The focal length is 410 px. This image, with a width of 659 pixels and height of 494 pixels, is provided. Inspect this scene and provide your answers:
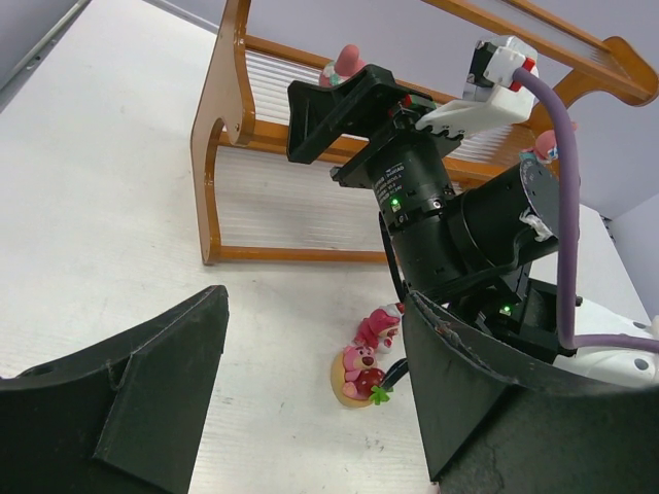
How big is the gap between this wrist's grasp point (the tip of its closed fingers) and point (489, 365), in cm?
7.9

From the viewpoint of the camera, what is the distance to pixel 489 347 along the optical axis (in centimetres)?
9.1

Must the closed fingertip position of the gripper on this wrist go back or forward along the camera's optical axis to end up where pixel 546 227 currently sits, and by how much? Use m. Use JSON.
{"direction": "forward", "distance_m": 0.065}

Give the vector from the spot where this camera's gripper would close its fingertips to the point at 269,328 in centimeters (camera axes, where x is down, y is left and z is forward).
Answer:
(6.4, 5.6, 27.5)

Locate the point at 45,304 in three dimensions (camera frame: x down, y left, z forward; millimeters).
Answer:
(45, 242, 343)

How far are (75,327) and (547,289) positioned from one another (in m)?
0.38

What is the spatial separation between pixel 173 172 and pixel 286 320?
0.22 metres

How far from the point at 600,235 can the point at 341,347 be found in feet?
2.54

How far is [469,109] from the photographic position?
0.834 feet

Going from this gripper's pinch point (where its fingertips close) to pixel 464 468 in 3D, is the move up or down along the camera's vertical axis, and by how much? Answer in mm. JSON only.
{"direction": "down", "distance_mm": 27}

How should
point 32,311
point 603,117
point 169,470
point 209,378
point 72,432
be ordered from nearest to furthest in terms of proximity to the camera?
point 72,432, point 169,470, point 209,378, point 32,311, point 603,117

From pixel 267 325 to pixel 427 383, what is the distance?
12.95 inches

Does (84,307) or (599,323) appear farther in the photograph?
(84,307)

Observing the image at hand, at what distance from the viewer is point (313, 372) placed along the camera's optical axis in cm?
42.1

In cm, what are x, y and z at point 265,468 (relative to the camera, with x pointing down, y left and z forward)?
(19.1, 5.5, 35.3)

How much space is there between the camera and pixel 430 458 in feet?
0.35

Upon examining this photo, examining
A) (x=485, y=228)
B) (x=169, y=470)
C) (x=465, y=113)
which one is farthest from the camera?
(x=465, y=113)

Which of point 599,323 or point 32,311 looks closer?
point 599,323

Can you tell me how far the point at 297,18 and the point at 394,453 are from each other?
65.6 cm

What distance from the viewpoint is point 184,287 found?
1.333 feet

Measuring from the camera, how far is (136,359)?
0.268 ft

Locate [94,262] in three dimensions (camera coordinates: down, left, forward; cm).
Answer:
(1.1, 22.0, 37.9)

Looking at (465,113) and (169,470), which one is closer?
(169,470)

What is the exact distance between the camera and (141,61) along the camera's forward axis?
541 millimetres

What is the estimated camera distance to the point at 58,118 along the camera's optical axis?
0.44 m

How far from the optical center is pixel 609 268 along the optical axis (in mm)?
846

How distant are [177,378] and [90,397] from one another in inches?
1.50
